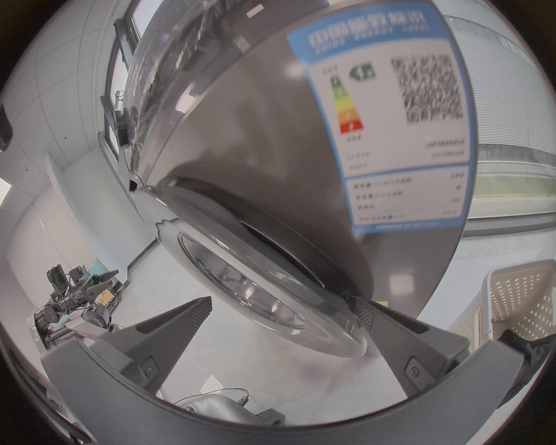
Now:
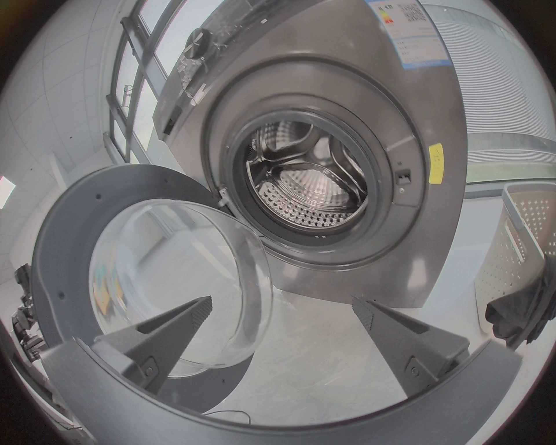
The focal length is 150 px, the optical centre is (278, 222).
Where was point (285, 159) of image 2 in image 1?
hidden
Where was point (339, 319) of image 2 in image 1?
[304, 354]
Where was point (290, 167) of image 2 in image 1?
hidden
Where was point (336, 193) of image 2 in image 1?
hidden
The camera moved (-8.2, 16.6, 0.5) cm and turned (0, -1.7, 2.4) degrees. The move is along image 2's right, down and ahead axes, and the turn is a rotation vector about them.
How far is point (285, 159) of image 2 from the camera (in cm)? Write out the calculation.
In image 1: hidden, so can't triangulate
Depth by eye ≈ 54.7 cm
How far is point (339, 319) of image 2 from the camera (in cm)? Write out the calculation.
In image 1: (304, 354)
Lens distortion: too large to triangulate
Depth by eye ≈ 45.1 cm
